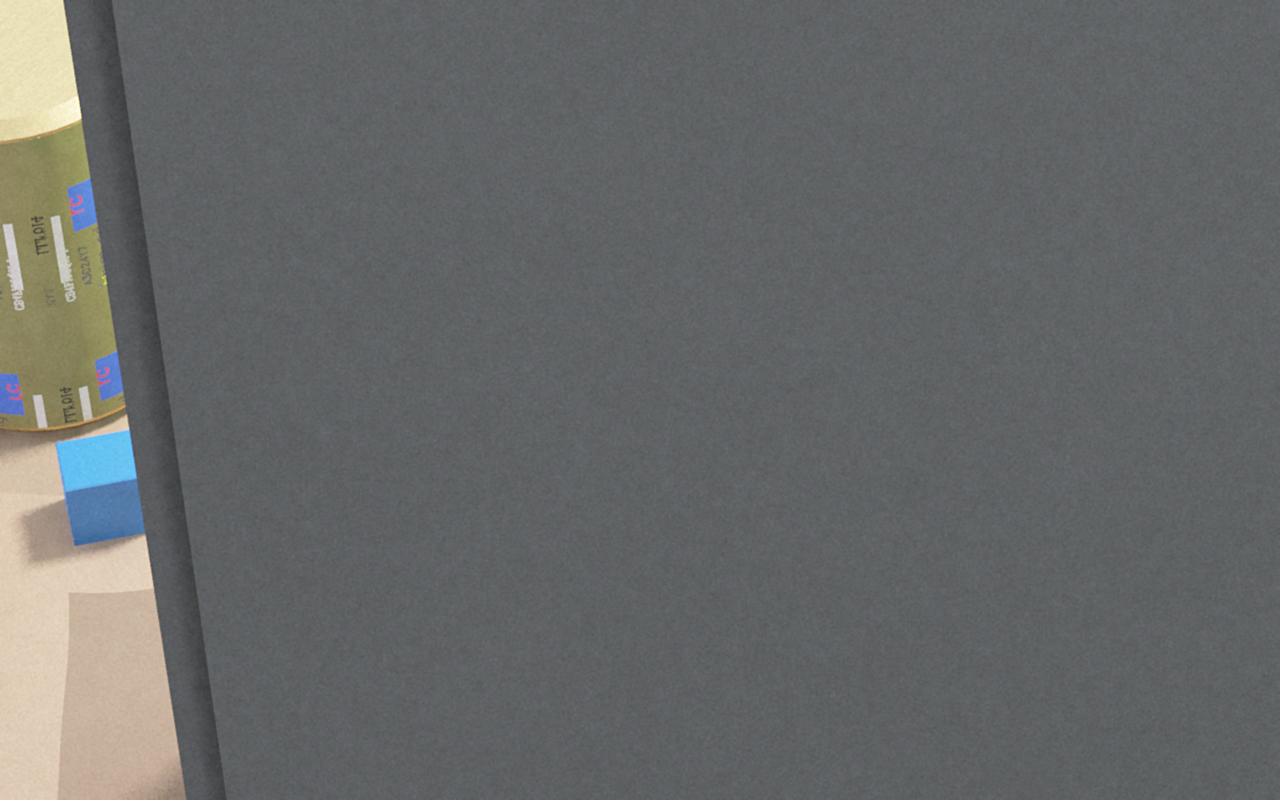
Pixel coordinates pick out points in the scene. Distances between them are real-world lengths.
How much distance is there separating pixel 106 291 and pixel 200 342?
2.014ft

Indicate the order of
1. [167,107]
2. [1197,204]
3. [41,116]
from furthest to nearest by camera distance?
[41,116], [1197,204], [167,107]

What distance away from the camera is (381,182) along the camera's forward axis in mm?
395

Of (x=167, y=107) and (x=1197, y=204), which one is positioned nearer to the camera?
(x=167, y=107)

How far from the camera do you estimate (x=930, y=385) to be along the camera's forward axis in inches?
16.91

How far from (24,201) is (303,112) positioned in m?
0.606

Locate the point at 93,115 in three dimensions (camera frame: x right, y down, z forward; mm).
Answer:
(-58, -30, 387)

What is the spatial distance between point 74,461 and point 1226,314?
0.608 m

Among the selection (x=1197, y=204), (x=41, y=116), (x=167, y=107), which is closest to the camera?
(x=167, y=107)

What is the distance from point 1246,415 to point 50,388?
2.057ft

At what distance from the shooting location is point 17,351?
1012 millimetres

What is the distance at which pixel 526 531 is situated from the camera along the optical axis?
0.433 m

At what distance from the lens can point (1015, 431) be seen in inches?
17.20

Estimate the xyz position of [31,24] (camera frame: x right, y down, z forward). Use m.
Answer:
(-0.168, -0.104, 0.999)

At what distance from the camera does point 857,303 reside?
0.419 m

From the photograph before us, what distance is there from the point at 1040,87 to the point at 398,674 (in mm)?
108

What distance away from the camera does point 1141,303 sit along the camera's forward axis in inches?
16.83

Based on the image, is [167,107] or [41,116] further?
[41,116]

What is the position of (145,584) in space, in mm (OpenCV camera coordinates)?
(-135, 50, 987)

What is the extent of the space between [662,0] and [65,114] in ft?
1.984

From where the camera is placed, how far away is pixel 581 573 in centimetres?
43.9

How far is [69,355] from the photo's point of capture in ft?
3.333

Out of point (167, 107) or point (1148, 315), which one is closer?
point (167, 107)
